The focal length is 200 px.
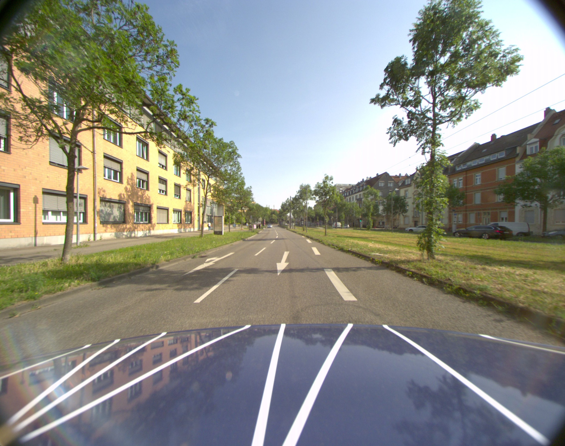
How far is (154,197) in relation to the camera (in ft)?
72.4

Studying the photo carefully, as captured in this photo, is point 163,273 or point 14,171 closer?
point 163,273

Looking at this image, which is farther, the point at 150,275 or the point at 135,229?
the point at 135,229

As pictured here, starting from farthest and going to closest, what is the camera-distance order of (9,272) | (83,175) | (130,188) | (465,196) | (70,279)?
(465,196) > (130,188) > (83,175) > (9,272) > (70,279)

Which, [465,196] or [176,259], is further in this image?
[465,196]

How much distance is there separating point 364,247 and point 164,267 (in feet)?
34.0

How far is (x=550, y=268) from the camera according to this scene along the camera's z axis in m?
6.82

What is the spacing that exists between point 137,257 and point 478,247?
62.7 ft

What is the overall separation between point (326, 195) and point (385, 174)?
65.9m

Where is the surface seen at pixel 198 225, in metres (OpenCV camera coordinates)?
(-15.18, 0.02, 35.40)

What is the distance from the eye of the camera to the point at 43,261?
25.7 feet

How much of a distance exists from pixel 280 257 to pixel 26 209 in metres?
13.9

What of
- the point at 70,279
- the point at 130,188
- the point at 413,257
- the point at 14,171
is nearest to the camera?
the point at 70,279

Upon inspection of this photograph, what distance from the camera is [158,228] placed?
2297cm

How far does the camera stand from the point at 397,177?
7897 cm

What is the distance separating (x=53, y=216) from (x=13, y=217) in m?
2.22

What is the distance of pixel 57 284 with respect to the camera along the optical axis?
510 centimetres

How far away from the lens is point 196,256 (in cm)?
953

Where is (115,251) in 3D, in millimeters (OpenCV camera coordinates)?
(-8488, 1334, 9998)

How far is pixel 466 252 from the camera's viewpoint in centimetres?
1062

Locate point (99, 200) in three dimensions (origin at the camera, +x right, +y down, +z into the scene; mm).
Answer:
(-14079, -1922, 15184)

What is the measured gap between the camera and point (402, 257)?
28.0ft

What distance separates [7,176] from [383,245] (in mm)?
21339
